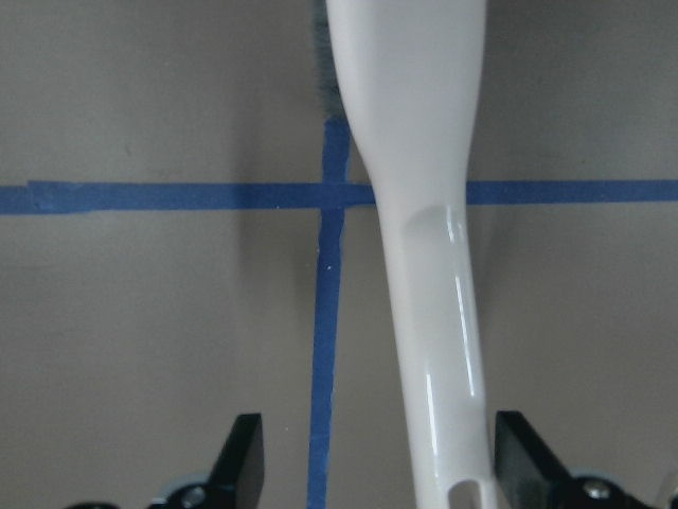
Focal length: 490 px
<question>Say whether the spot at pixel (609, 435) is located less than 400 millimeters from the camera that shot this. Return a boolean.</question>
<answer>True</answer>
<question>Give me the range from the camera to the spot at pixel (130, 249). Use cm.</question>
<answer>The depth is 18 centimeters.</answer>
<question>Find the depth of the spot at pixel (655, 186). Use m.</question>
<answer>Roughly 0.21 meters from the viewpoint.</answer>
